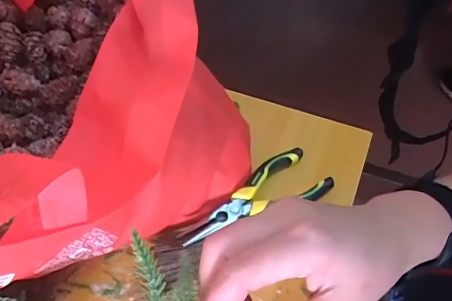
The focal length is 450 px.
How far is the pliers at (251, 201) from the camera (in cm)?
44.0
